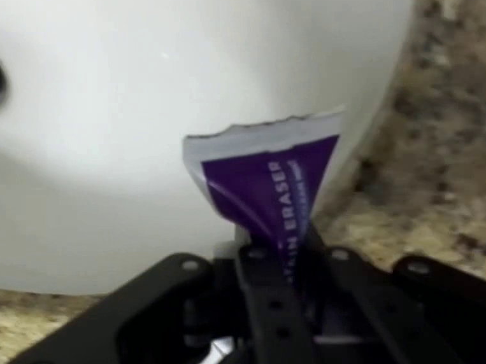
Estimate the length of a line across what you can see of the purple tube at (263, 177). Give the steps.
Real size ≈ 3.9 cm
Endpoints: (183, 150), (315, 195)
Apparent size = sqrt((315 - 183)^2 + (195 - 150)^2) = 139 px
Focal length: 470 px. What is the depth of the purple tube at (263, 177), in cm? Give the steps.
Distance = focal length * real size / apparent size = 470 * 3.9 / 139 = 13.2 cm
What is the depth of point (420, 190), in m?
0.165
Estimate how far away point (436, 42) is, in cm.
14.2
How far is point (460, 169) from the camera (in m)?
0.159
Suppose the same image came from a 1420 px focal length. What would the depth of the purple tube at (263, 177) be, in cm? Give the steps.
Distance = focal length * real size / apparent size = 1420 * 3.9 / 139 = 39.8 cm
